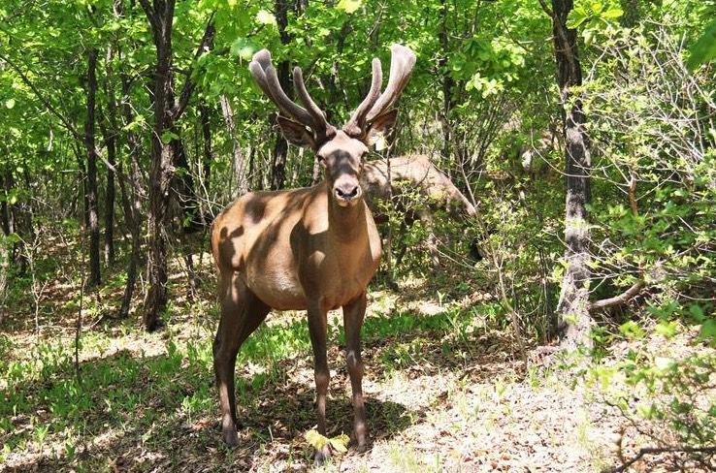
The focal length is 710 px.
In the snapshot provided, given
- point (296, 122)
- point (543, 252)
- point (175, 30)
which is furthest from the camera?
point (175, 30)

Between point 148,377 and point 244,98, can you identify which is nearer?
point 148,377

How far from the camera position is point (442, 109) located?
42.1 feet

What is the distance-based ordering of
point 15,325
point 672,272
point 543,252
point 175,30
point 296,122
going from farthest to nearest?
point 15,325 > point 175,30 > point 543,252 > point 296,122 > point 672,272

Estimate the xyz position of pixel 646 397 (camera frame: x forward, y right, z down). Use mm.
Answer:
(5488, 2236, 1251)

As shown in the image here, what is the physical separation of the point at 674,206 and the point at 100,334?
996 cm

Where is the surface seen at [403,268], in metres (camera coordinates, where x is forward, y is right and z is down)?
(13.13, 0.84, 0.60)

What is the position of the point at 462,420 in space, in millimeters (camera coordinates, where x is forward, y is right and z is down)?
(6168, 908, 1600)

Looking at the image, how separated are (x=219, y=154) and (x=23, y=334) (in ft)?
17.2

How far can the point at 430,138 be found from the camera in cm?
1080

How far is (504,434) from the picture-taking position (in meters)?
5.71

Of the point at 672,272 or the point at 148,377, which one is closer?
the point at 672,272

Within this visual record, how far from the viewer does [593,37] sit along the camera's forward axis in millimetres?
5855

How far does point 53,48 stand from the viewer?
12.1 meters

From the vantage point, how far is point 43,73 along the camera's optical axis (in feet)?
41.0

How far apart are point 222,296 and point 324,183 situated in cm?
171

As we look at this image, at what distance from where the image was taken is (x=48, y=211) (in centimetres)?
1461

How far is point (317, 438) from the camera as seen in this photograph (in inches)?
213

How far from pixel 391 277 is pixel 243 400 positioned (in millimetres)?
4931

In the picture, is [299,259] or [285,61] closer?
[299,259]

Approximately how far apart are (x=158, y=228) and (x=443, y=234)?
446 centimetres

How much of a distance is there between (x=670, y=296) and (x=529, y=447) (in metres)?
1.55

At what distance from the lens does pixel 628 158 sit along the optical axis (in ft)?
18.0
